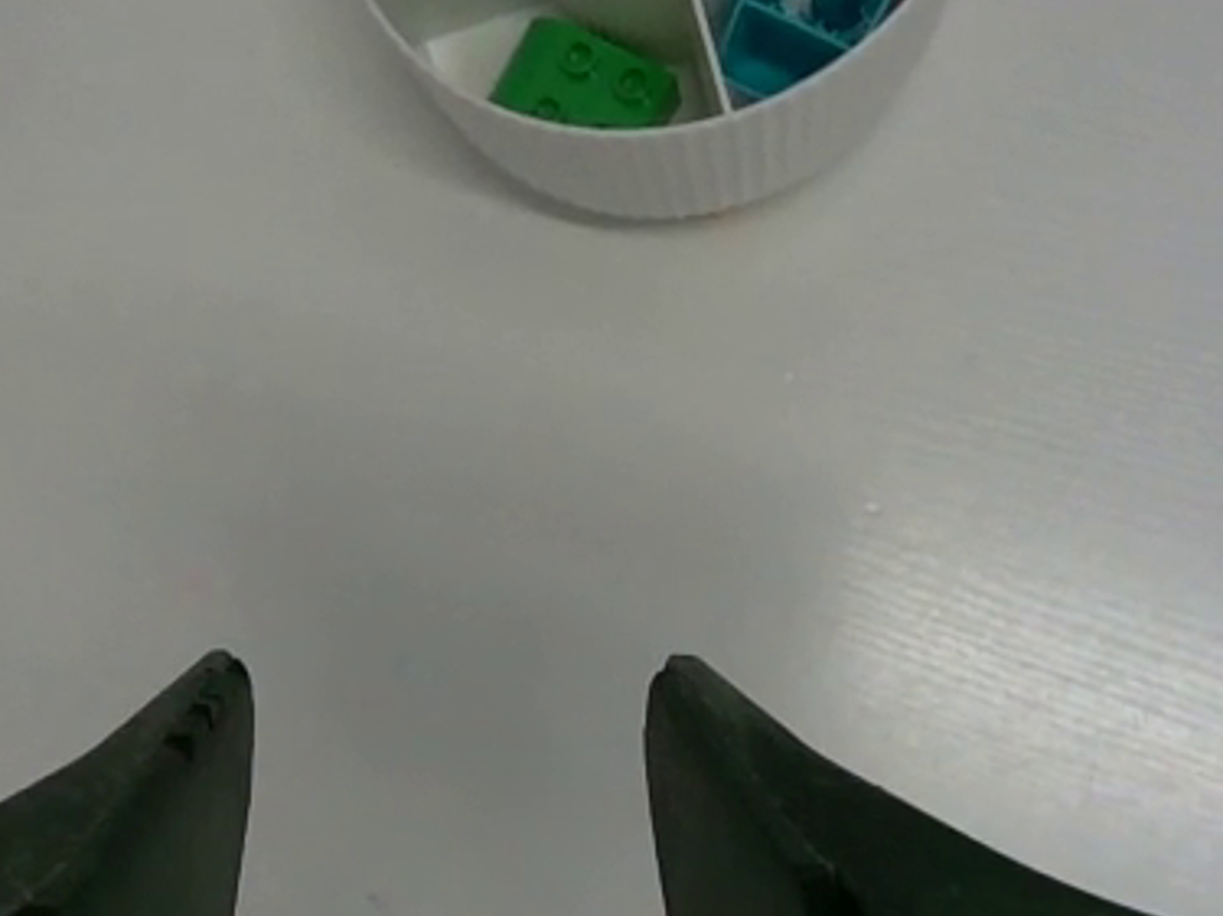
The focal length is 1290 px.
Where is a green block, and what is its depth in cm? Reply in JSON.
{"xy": [572, 76], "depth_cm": 32.6}
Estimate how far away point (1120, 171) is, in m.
0.34
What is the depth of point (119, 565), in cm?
39.5
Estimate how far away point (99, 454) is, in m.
0.40
